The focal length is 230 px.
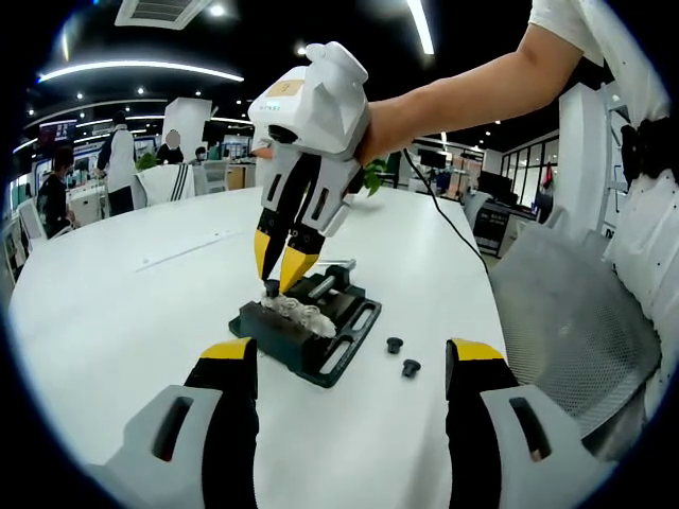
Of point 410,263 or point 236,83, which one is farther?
point 236,83

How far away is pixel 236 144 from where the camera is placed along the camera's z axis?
5.198 metres

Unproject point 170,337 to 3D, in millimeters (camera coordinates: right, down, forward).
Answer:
(-210, 107, 187)

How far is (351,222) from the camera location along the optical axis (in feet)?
2.414

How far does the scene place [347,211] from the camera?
0.603ft

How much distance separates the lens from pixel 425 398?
0.568 ft

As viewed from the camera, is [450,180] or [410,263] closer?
[410,263]

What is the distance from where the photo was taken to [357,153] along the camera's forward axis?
0.179m

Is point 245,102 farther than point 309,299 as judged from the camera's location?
Yes

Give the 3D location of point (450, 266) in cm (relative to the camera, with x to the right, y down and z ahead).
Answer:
(23.6, 4.5, 48.0)

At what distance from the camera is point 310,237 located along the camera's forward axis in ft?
0.621

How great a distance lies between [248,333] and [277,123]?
0.202 meters

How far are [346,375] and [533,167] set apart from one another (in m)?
5.606

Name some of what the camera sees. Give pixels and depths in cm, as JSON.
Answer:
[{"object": "stopper", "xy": [274, 286], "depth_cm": 21.5}, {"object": "vise", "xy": [318, 355], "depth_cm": 20.0}]

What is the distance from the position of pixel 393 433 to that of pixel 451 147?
6.926 meters

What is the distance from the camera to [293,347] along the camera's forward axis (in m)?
0.183

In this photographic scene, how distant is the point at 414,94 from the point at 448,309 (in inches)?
12.01

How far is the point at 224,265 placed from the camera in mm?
370
